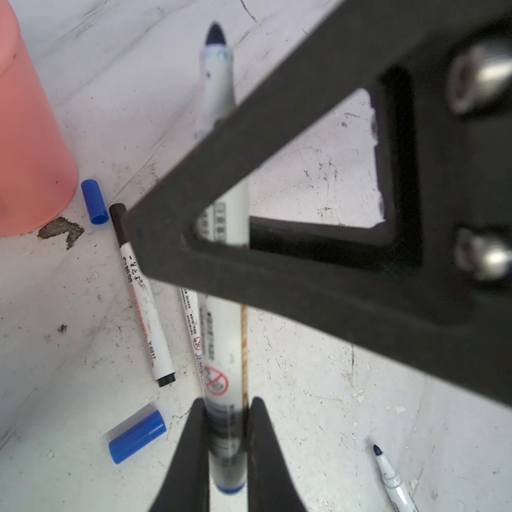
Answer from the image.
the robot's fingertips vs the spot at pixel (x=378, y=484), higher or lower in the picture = higher
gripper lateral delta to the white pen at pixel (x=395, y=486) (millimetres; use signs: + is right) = +121
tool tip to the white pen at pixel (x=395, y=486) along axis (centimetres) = 5.2
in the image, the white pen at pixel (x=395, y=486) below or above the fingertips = below
